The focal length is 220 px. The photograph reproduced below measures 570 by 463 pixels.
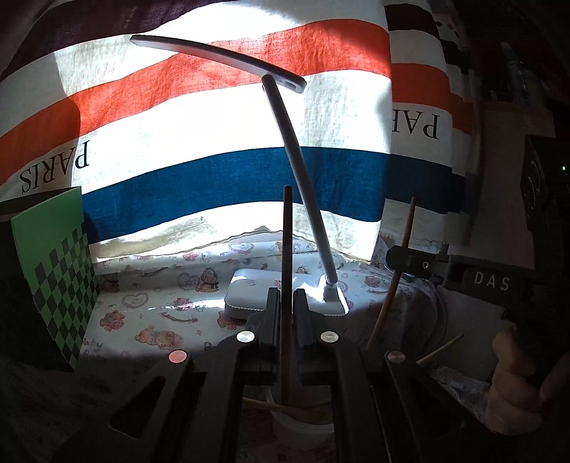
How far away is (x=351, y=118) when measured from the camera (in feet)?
0.548

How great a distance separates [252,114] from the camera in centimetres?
20.9

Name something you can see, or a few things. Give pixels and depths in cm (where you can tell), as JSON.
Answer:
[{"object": "grey desk lamp", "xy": [295, 153], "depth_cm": 18.4}, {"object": "patterned tablecloth", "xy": [153, 303], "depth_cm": 20.9}, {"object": "green checkered box", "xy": [53, 278]}, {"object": "white cup", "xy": [302, 426], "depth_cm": 13.9}, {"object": "dark wooden chopstick", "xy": [286, 232]}]

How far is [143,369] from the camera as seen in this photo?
0.141 meters

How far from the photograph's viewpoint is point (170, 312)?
20.3cm

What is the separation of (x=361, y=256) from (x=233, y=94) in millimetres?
220

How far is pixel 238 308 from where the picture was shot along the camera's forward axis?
20.3cm

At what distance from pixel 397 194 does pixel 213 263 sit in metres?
0.264

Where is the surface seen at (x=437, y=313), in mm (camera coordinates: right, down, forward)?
(285, 140, 317)

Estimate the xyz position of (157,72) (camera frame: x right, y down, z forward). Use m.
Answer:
(-0.147, -0.194, 0.169)

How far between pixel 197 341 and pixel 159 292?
0.322 ft

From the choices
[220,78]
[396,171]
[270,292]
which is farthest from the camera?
[396,171]

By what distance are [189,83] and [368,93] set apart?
7.25 inches

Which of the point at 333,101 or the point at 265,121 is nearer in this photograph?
the point at 333,101

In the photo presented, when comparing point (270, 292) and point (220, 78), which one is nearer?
point (270, 292)

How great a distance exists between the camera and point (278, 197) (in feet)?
0.841

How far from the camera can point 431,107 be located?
19.8 cm

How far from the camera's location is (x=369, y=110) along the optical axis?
0.162 metres
